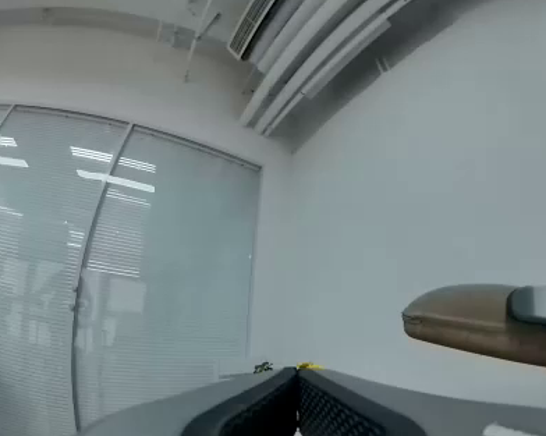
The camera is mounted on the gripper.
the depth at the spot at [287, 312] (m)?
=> 1.393 m.
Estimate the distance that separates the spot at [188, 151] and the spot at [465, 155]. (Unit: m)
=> 1.711 m.
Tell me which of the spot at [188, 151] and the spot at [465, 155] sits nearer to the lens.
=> The spot at [465, 155].
